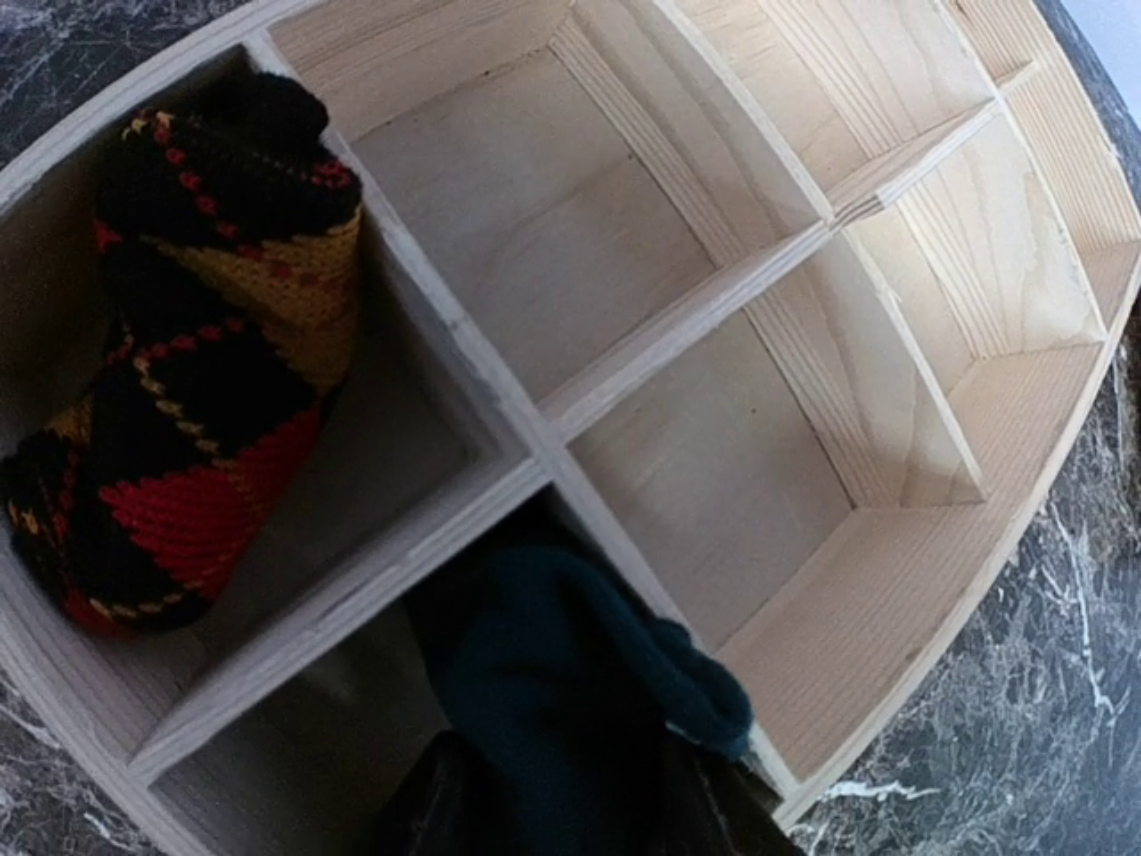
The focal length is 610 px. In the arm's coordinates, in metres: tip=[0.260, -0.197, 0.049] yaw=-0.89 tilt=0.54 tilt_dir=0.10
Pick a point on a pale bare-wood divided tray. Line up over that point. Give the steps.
Pale bare-wood divided tray: at (758, 280)
Going straight down, the gripper lands at: (569, 749)
Gap right in the image ≈ 0.036 m
Gap up in the image ≈ 0.078 m
Image right, in the arm's axes = (cos(yaw), sin(yaw)) = (cos(-0.89), sin(-0.89)) = (0.629, -0.777)
Image up, in the arm's axes = (-sin(yaw), cos(yaw)) = (0.777, 0.629)
Move = gap right × image right + gap up × image up = 0.036 × (0.629, -0.777) + 0.078 × (0.777, 0.629) = (0.083, 0.021) m
New position = tip + move = (0.260, -0.197) + (0.083, 0.021) = (0.343, -0.176) m
Length of the move = √(0.083² + 0.021²) = 0.086 m
Lined up before the move (within 0.02 m)? 0.086 ≥ 0.02, so no
